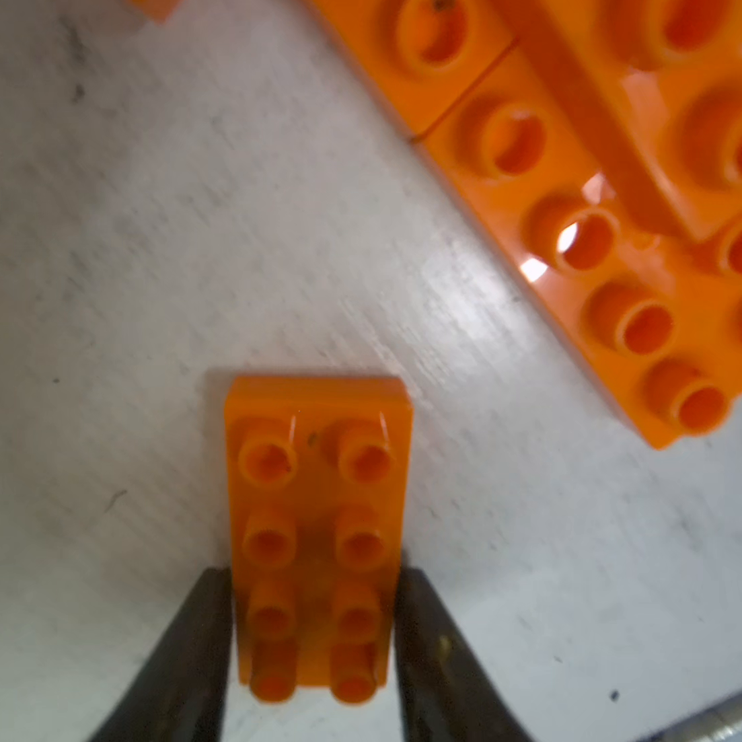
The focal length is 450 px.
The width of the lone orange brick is 31 mm.
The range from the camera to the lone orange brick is 78 mm.
